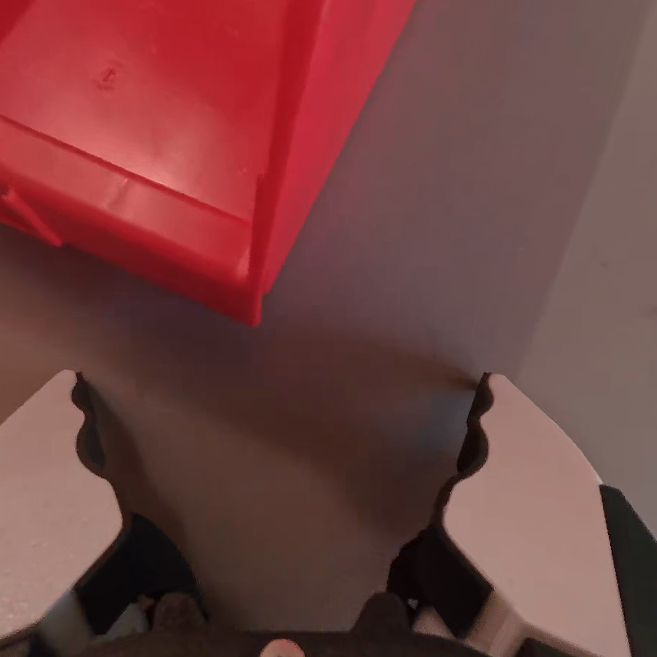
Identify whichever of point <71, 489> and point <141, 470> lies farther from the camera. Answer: point <141, 470>
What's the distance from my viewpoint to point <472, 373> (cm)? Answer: 14.4 cm
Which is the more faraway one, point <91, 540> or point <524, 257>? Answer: point <524, 257>
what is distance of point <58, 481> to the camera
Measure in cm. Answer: 7.0 cm
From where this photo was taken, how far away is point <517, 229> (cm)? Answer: 16.4 cm
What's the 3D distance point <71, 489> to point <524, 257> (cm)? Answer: 15.9 cm
